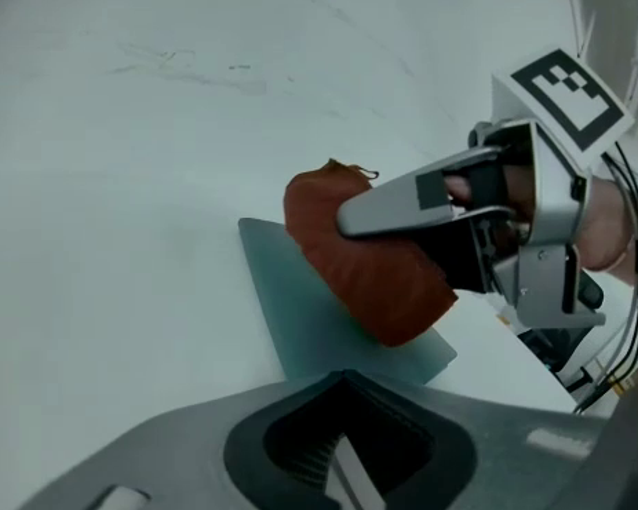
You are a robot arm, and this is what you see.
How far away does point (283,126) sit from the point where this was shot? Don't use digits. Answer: twenty-nine centimetres
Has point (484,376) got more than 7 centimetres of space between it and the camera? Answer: yes
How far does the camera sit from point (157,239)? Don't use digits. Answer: seventeen centimetres
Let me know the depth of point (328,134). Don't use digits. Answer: thirty-two centimetres
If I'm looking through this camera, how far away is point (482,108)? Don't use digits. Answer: thirty-nine centimetres
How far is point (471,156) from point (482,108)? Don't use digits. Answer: fifty-nine centimetres
